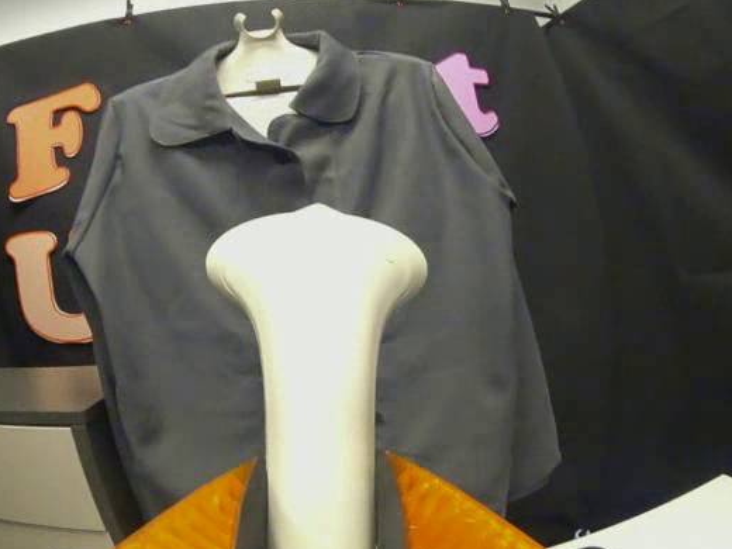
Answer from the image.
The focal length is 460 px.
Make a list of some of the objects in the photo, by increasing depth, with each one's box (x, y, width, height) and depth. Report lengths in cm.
- dark gray polo shirt: [65, 32, 495, 483], 40.9 cm
- white clothes hanger: [215, 8, 103, 91], 49.8 cm
- orange letter: [4, 231, 89, 112], 100.8 cm
- orange letter: [6, 83, 95, 120], 101.6 cm
- pink letter: [435, 52, 63, 85], 114.9 cm

